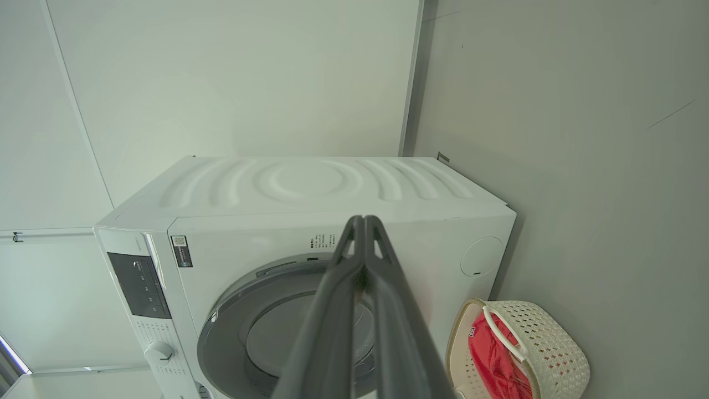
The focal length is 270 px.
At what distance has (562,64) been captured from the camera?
44.7 cm

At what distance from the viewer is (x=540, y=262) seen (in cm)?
53.0

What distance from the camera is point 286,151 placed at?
0.945m

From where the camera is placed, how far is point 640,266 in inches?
14.10

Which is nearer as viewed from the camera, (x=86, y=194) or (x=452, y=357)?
(x=452, y=357)

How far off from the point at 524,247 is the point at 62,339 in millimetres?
1678

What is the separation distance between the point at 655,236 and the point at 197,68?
104.2cm

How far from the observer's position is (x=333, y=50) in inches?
33.09

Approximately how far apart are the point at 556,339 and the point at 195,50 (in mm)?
1060

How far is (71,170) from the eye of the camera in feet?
2.634

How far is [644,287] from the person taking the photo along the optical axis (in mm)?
351

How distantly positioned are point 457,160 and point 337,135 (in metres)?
0.410

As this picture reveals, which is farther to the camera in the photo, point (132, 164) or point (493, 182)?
point (132, 164)

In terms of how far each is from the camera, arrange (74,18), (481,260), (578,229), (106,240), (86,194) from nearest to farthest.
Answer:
(106,240), (578,229), (481,260), (74,18), (86,194)

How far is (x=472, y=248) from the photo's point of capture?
54.5 cm

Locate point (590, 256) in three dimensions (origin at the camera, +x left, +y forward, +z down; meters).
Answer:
(-0.391, 0.434, 0.095)

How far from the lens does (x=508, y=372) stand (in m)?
0.475

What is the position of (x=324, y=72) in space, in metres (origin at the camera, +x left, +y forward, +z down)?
(0.086, 0.858, -0.396)

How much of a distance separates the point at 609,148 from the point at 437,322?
476 millimetres

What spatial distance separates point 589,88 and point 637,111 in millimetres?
83

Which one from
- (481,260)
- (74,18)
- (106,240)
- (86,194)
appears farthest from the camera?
(86,194)

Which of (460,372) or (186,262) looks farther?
(460,372)

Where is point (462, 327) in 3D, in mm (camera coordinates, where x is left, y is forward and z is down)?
(-242, 593, 282)
